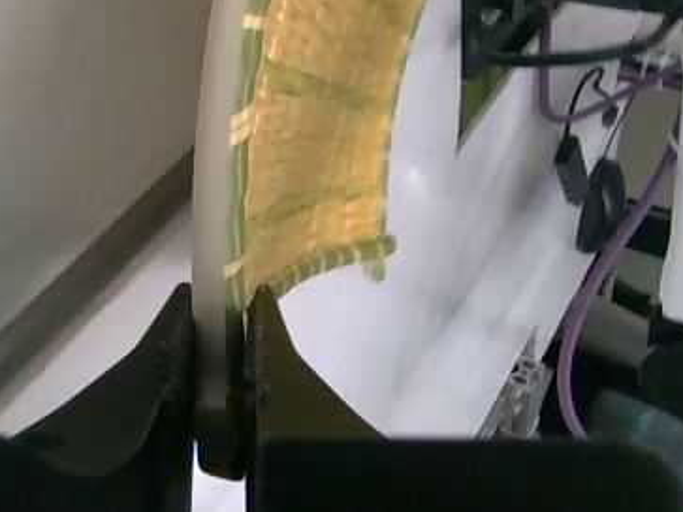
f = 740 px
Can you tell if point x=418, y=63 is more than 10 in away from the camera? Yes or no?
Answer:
Yes
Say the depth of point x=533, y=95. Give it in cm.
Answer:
52.3 cm
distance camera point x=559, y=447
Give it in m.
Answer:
0.036 m
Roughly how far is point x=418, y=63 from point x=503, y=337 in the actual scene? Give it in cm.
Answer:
39.9 cm
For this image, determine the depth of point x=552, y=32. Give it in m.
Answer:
0.506 m
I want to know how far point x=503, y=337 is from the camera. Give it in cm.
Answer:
68.9 cm
